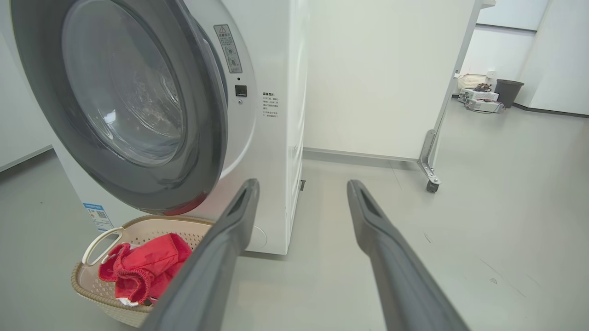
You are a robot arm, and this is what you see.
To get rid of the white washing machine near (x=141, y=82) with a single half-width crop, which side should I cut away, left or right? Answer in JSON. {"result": "left"}
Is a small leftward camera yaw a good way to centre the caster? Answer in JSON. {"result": "no"}
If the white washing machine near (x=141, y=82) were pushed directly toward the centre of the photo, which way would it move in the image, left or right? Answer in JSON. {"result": "right"}
